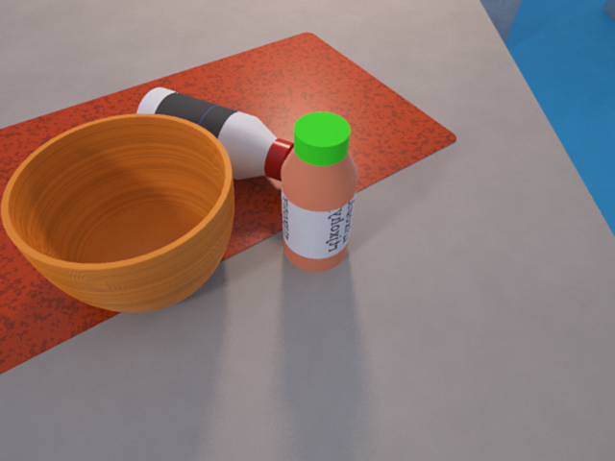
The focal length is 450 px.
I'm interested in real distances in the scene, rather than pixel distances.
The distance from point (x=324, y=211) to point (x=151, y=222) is 14 cm.
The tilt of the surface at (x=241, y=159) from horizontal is 72°.
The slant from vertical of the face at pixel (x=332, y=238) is 0°.
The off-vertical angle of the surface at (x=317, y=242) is 0°.
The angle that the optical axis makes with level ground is 50°.
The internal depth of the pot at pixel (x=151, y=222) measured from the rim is 7 cm.
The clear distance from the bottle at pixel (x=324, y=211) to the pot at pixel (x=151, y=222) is 3 cm.
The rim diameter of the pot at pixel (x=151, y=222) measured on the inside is 12 cm.
